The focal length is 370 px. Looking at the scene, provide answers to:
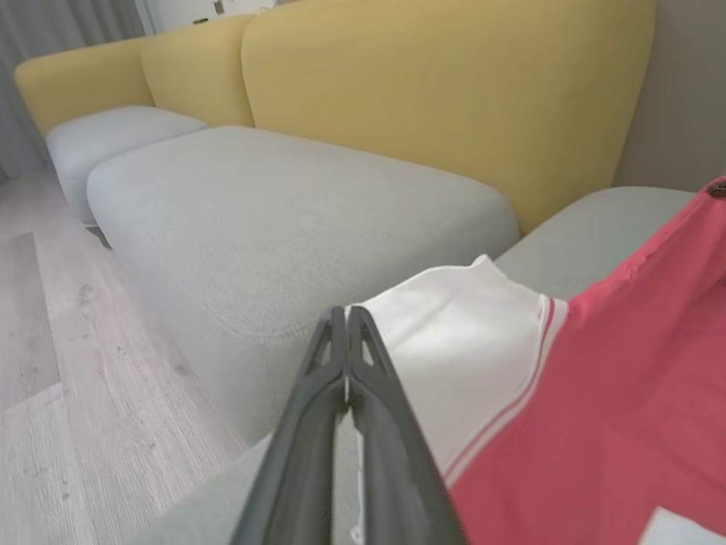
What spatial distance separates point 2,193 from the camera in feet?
6.82

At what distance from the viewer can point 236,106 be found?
4.524 ft

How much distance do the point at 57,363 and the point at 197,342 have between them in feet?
2.19

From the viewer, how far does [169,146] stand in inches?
41.62

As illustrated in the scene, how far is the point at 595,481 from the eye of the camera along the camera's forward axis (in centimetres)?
20.6

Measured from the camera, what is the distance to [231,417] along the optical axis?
0.49 meters

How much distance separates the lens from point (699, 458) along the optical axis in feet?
0.69

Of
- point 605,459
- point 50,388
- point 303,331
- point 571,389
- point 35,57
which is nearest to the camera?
point 605,459

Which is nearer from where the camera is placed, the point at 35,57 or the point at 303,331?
the point at 303,331

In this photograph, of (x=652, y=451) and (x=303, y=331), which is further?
(x=303, y=331)

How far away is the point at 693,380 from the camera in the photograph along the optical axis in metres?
0.26

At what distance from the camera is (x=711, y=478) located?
0.20m

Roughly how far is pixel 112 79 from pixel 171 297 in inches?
80.74

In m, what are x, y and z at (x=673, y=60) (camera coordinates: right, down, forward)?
(0.567, -0.388, 0.688)

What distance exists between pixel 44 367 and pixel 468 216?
41.19 inches

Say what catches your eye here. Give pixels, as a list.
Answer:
- white sleeve (464, 334)

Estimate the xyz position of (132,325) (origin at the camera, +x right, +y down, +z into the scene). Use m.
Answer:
(-0.628, 0.143, 0.965)

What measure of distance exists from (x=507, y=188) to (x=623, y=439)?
1.839 feet
